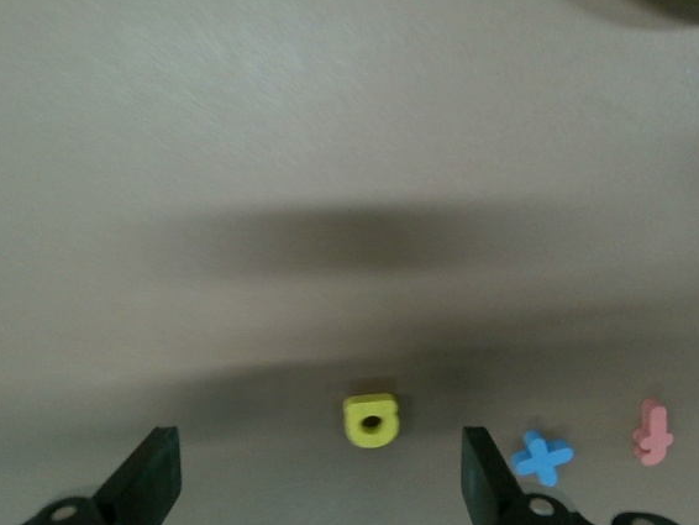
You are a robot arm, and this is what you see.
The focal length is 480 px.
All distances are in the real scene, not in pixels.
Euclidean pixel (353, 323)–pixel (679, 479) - 20.1 centimeters
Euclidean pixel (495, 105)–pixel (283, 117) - 9.1 centimeters
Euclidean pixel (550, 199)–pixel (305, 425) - 15.7 centimeters
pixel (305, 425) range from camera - 23.4 centimeters
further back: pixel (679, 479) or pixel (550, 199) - pixel (679, 479)
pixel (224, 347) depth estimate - 22.2 centimeters
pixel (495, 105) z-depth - 20.5 centimeters
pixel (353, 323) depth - 22.4 centimeters
